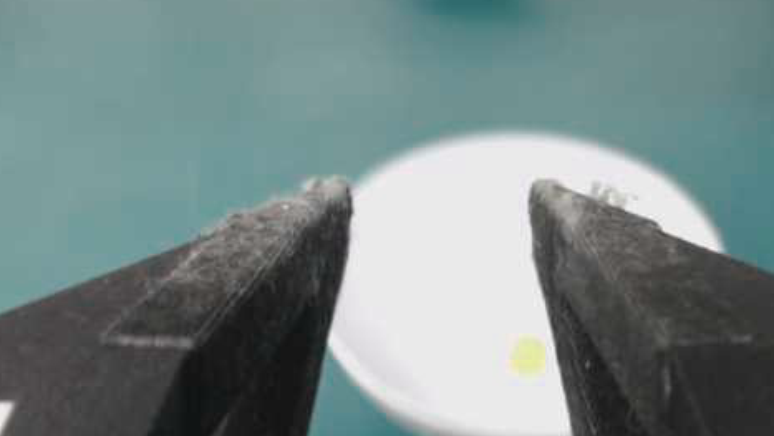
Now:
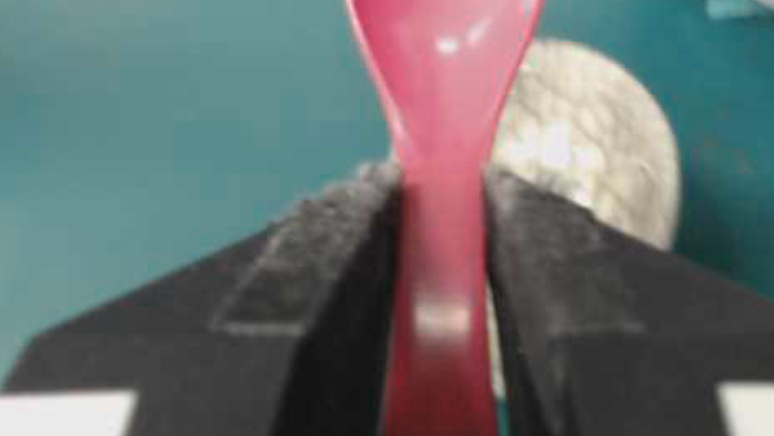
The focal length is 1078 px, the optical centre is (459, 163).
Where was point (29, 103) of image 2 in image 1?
out of view
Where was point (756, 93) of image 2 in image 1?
out of view
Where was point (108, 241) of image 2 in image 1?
out of view
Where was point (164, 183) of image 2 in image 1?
out of view
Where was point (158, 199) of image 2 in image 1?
out of view
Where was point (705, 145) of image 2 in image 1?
out of view
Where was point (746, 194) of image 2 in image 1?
out of view
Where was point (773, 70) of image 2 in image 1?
out of view
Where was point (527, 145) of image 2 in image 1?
out of view
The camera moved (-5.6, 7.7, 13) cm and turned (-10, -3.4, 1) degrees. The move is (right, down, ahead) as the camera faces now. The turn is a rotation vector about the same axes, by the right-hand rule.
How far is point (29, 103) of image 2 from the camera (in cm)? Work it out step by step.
Match in image 1: out of view, so can't triangulate
Depth by eye ~ 29.5 cm
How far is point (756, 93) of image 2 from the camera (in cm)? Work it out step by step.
Match in image 1: out of view, so can't triangulate
Depth by eye ~ 28.3 cm
